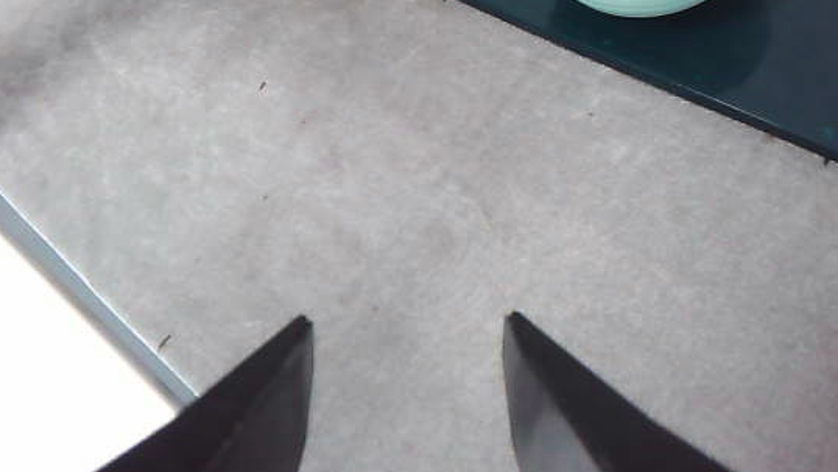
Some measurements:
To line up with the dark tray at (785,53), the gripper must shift right.
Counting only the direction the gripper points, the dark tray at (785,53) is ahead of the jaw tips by 8.7 in.
